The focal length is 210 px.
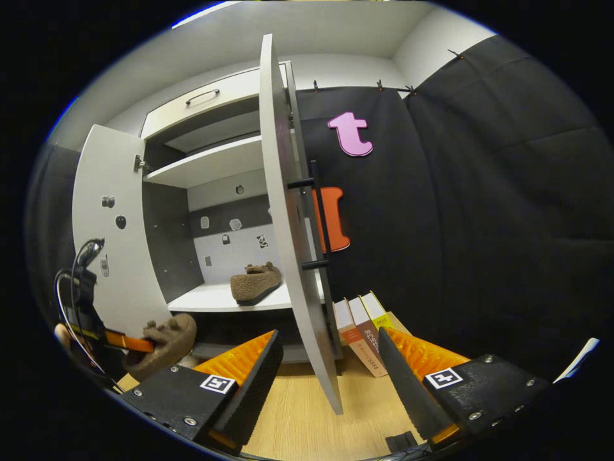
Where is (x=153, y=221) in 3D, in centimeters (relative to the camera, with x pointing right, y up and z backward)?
(-51.7, 3.9, -54.1)

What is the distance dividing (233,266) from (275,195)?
0.679 m

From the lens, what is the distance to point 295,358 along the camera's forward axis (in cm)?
46.3

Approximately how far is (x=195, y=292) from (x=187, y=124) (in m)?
0.671

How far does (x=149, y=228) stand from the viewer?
520 millimetres

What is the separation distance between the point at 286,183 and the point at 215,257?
2.279 ft

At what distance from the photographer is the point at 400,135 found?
0.874 metres

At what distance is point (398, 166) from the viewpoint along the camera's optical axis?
88.1cm

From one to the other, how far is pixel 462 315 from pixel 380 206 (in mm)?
777

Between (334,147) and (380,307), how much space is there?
0.804m

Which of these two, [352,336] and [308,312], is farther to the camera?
[352,336]

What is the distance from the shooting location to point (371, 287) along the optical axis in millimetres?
891

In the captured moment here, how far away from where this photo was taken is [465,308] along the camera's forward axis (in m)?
0.712

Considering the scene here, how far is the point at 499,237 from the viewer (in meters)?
0.545

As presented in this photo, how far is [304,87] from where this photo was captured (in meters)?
0.946

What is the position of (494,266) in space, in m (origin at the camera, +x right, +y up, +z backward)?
(0.777, -0.168, -0.573)

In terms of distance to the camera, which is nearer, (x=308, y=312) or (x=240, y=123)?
(x=308, y=312)

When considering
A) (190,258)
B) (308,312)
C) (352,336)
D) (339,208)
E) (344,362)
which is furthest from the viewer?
(339,208)

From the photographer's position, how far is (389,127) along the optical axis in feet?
2.882

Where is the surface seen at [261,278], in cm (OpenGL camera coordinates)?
(-12.6, -14.8, -54.0)

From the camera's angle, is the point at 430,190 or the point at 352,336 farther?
the point at 430,190

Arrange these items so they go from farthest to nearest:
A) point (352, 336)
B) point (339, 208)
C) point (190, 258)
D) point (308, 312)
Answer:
point (339, 208) > point (190, 258) > point (352, 336) > point (308, 312)

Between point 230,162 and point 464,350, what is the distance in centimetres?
146.4
